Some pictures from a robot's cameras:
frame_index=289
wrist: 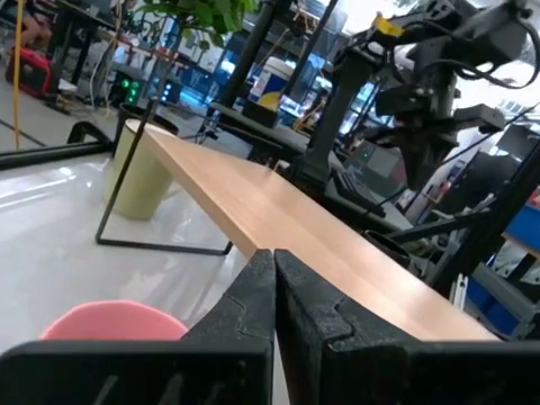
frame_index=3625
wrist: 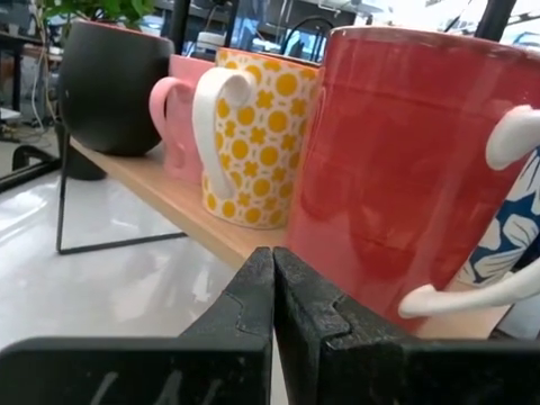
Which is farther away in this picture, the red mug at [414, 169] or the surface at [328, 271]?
surface at [328, 271]
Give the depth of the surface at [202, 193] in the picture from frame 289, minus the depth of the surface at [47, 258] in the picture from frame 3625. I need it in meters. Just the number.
-0.12
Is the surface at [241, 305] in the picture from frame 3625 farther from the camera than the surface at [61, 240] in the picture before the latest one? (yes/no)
No
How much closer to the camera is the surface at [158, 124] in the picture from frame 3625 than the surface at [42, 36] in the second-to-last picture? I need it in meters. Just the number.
3.16
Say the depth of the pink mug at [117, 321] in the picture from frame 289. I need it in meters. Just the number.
0.20
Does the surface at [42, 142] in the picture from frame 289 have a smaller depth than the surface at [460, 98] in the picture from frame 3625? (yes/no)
No
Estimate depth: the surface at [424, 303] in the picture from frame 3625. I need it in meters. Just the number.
0.15
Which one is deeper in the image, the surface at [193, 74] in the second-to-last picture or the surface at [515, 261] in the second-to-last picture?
surface at [193, 74] in the second-to-last picture
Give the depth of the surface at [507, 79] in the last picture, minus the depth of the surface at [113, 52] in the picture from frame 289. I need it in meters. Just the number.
-3.87
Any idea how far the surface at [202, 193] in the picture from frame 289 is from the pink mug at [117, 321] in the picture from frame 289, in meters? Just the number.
0.12
